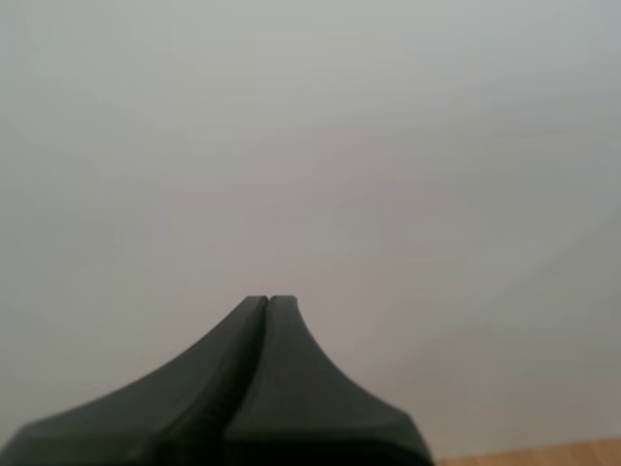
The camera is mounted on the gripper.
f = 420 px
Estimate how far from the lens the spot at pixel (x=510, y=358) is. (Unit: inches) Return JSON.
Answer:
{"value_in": 20.4}
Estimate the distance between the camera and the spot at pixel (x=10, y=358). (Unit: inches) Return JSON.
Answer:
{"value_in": 18.7}
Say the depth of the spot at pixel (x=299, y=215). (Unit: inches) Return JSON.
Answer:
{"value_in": 16.6}
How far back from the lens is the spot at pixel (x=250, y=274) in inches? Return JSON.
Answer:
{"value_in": 17.6}
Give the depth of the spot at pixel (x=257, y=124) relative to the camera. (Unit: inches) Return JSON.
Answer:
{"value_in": 15.1}
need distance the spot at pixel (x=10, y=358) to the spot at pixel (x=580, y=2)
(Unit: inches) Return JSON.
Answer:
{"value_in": 26.6}
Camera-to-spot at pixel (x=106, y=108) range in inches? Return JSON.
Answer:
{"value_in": 14.5}
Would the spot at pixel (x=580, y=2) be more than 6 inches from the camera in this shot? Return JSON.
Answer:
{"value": true}
